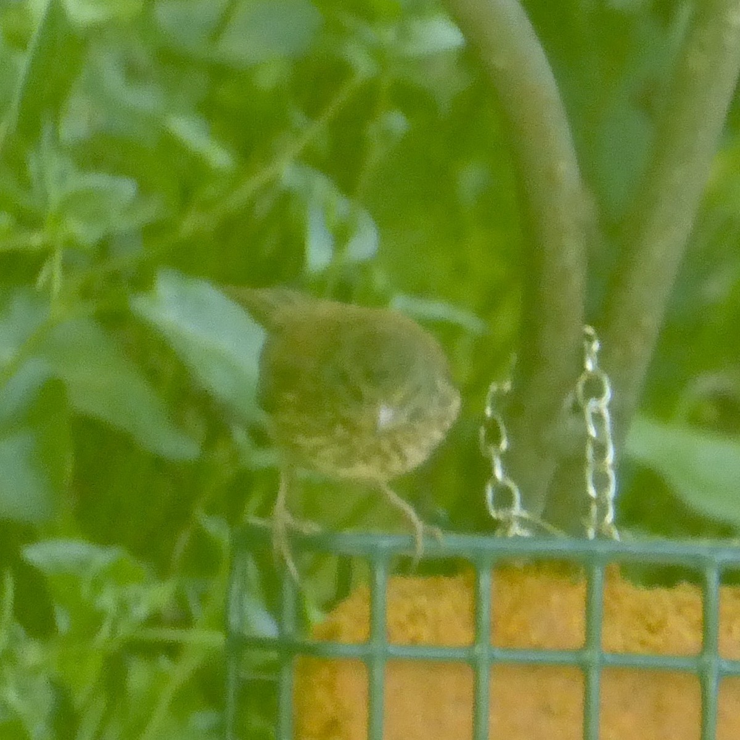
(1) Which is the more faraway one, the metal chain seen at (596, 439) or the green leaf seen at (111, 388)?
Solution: the green leaf
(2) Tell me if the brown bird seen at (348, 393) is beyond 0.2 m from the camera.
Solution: yes
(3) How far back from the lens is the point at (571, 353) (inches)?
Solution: 17.8 in
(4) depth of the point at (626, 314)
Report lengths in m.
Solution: 0.457 m
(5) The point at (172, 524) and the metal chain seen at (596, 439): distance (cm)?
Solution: 18.7 cm
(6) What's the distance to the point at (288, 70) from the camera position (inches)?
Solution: 25.3 in
